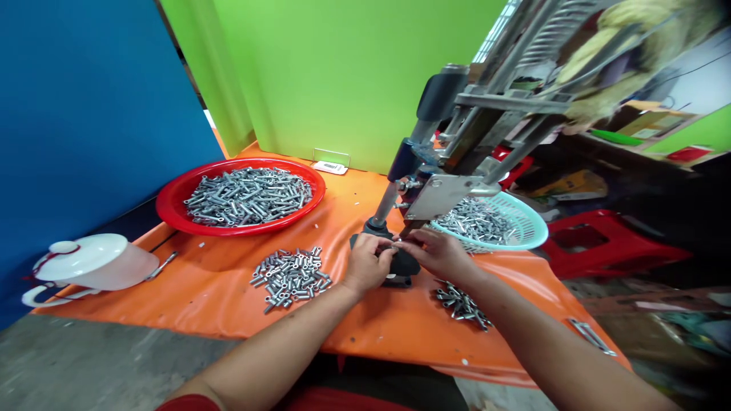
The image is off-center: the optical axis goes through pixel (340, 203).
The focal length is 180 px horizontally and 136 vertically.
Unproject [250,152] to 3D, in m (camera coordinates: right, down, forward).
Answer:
(-0.363, -0.276, 0.719)

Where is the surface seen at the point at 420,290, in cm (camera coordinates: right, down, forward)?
(15.6, 22.1, 34.1)

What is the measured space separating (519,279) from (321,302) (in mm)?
423

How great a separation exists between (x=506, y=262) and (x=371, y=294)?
1.057 feet

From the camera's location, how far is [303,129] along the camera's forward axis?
0.612 meters

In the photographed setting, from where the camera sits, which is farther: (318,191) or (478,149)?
(318,191)

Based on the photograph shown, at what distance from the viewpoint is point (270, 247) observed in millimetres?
393

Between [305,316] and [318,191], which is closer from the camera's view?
[305,316]

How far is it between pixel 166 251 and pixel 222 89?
24.24 inches

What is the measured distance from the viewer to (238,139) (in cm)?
68.9

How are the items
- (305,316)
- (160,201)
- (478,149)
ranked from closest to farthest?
(478,149) → (305,316) → (160,201)

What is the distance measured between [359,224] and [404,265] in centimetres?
16.5

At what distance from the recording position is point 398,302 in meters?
0.322

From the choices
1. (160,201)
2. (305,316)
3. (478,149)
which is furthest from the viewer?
(160,201)

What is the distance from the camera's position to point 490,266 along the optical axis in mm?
393

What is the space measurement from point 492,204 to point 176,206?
0.791 m

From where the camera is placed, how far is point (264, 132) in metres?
0.656

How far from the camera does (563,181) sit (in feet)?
5.109

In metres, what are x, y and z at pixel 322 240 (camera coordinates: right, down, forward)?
(-0.041, 0.114, 0.419)

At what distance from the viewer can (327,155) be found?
0.680 m

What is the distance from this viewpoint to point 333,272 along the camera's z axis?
35.7 centimetres

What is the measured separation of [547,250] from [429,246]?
1.542 meters
